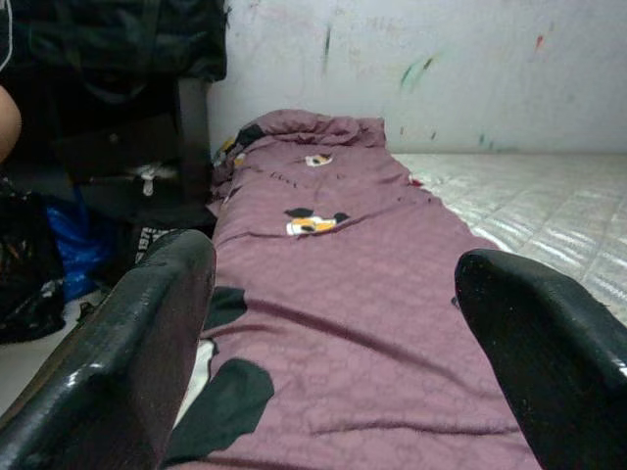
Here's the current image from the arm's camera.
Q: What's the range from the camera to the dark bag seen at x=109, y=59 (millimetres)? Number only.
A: 877
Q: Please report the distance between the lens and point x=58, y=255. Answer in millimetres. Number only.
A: 1109
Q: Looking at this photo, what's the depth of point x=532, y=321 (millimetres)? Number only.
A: 72
